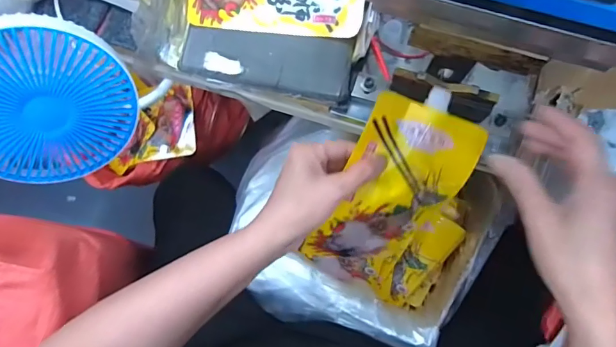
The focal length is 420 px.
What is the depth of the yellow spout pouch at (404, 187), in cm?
40.0
